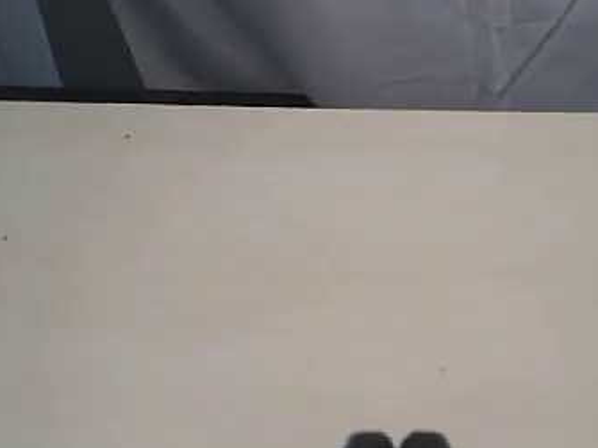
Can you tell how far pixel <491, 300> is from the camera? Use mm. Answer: roughly 507 mm
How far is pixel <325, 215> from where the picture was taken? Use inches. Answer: roughly 22.7 in
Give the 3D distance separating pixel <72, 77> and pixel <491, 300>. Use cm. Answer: roughly 74.4 cm
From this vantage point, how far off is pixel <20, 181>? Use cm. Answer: roughly 62.2 cm
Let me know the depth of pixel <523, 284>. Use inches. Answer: roughly 20.3 in
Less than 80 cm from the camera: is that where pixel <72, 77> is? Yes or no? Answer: no
